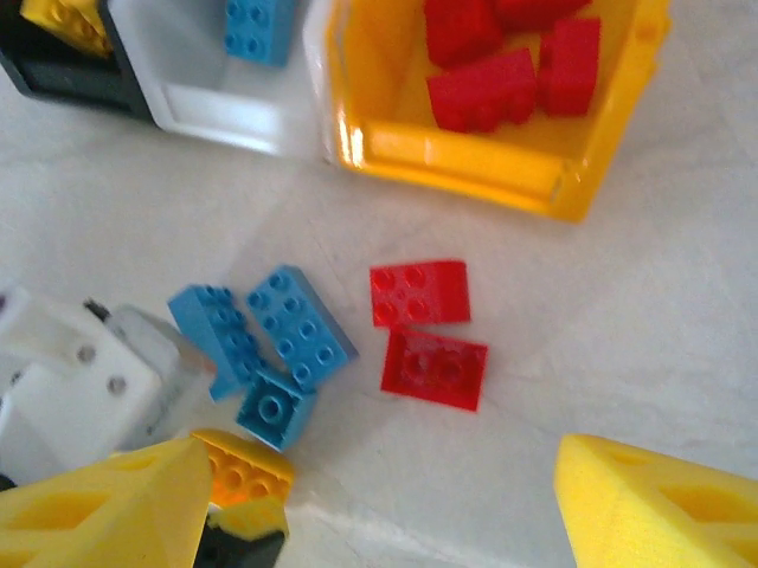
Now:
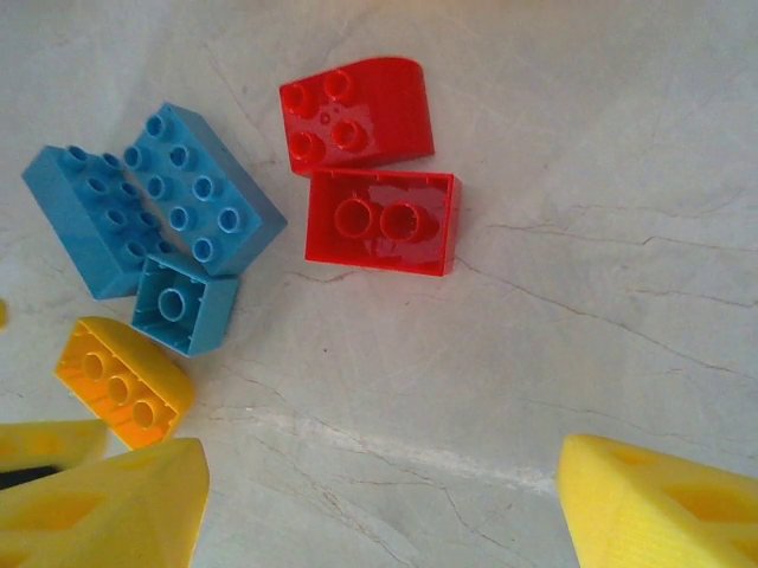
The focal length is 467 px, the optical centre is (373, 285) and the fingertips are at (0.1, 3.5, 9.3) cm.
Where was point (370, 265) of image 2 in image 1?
[425, 398]
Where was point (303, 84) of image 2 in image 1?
[388, 271]
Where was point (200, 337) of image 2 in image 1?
[290, 436]
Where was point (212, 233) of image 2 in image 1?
[310, 362]
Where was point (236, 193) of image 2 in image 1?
[329, 335]
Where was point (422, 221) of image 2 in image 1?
[464, 374]
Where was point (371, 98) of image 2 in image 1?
[434, 287]
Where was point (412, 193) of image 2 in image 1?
[458, 352]
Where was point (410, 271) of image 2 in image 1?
[452, 404]
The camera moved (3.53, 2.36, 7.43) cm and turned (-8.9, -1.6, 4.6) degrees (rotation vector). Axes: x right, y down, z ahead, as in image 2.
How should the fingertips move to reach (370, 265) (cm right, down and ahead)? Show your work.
Match in image 1: (425, 398)
Lens distortion: small
Corrected for the turn = (425, 398) rotated by (8.9, 1.6, -4.6) degrees = (443, 319)
Shift in x = 443 - 370 = 73 px
Pixels from centre = 443 - 373 = 70 px
Depth = (focal length * move right - pixels from centre * move ahead) / shift = (467 * 3.53 - 70 * 7.43) / 73 = (1648.51 - 520.1) / 73 = 1128.41 / 73 = 15.5 cm
Right of the camera = (x - centre x) * depth / focal length = (370 - 373) * 15.5 / 467 = -0.1 cm
Down from the camera = (y - centre y) * depth / focal length = (265 - 285) * 15.5 / 467 = -0.7 cm
Offset = (right, down, depth) - fingertips = (-0.1, -0.7, 15.5) - (0.1, 3.5, 9.3) = (-0.2, -4.2, 6.2) cm
Between the fingers? no
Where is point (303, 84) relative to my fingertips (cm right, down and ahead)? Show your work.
Match in image 1: (388, 271)
Lens distortion: small
Corrected for the turn = (388, 271) rotated by (8.9, 1.6, -4.6) degrees = (397, 196)
Shift in y = 196 - 84 = 112 px
Pixels from centre = 196 - 285 = -89 px
Depth = (focal length * move down - pixels from centre * move ahead) / shift = (467 * 2.36 - (-89) * 7.43) / 112 = (1102.12 - (-661.27)) / 112 = 1763.39 / 112 = 15.7 cm
Right of the camera = (x - centre x) * depth / focal length = (303 - 373) * 15.7 / 467 = -2.4 cm
Down from the camera = (y - centre y) * depth / focal length = (84 - 285) * 15.7 / 467 = -6.8 cm
Offset = (right, down, depth) - fingertips = (-2.4, -6.8, 15.7) - (0.1, 3.5, 9.3) = (-2.5, -10.3, 6.4) cm
Between the fingers? no
